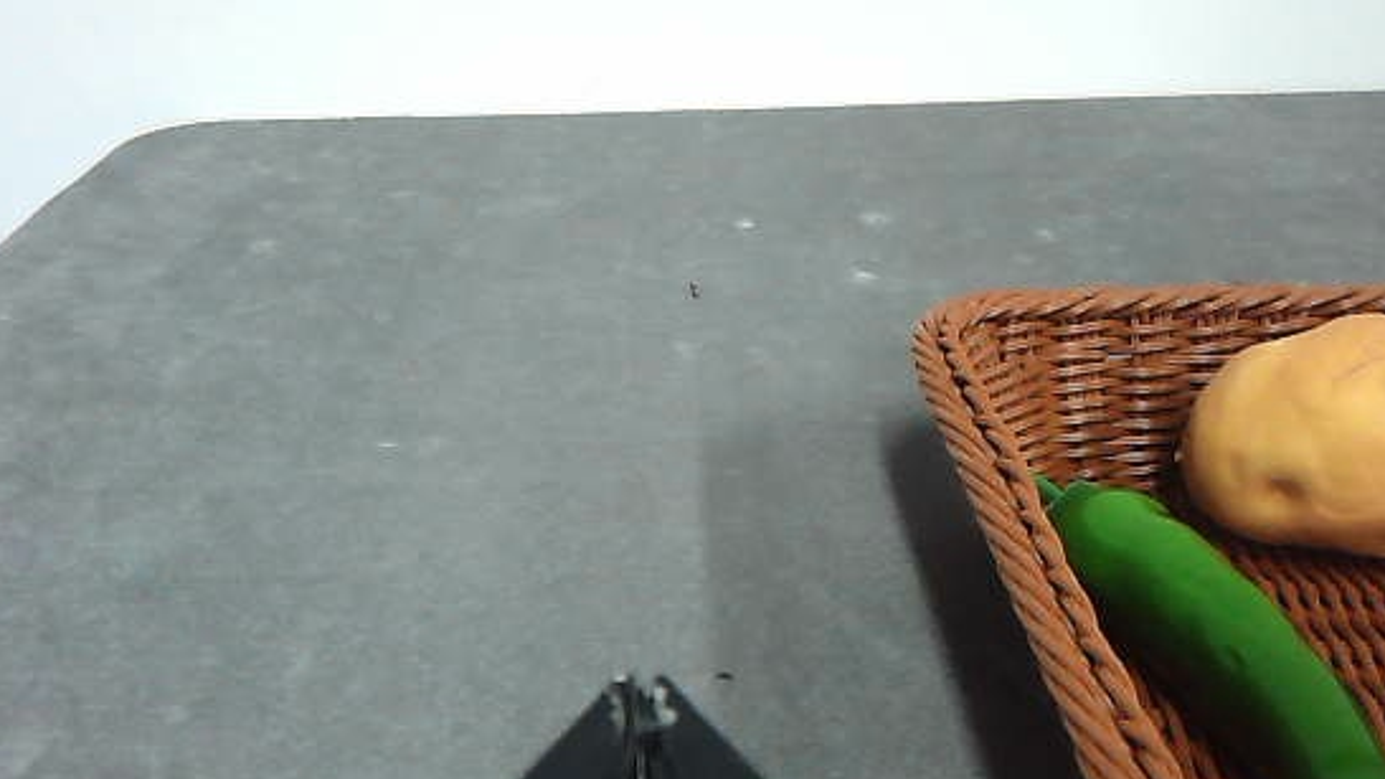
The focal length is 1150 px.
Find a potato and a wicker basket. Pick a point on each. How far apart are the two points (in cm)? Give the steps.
Potato: pixel (1330, 440), depth ≈ 29.1 cm
Wicker basket: pixel (1003, 455), depth ≈ 27.7 cm
Offset in the image plane ≈ 8.6 cm
Depth offset = 29.1 − 27.7 = 1.4 cm
Distance = √(offset in the image plane² + depth offset²) = √(8.6² + 1.4²) = 8.7 cm
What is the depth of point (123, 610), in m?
0.336
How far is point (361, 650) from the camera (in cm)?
31.9
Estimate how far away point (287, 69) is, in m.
0.727
